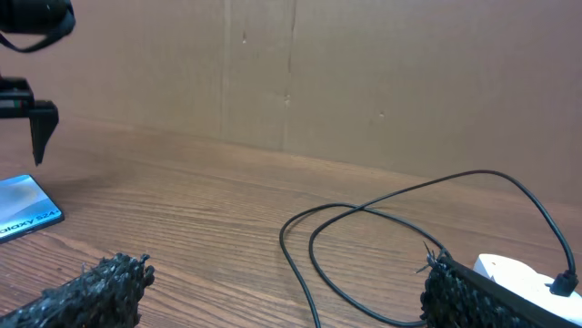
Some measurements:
(1) Which is nearer to us in this shot, the surface at (x=506, y=217) or the surface at (x=450, y=145)?
Solution: surface at (x=506, y=217)
(2) Let me know the depth of the surface at (x=424, y=202). Report lengths in mm. Leave out the unit.
Solution: 512
(3) Is the surface at (x=170, y=97) nearer to the camera than the surface at (x=305, y=256), or the other way round?
Solution: surface at (x=305, y=256)
(4) Can you tell how far the surface at (x=456, y=216) is from the camera (mm)? Leave out the unit.
Solution: 482
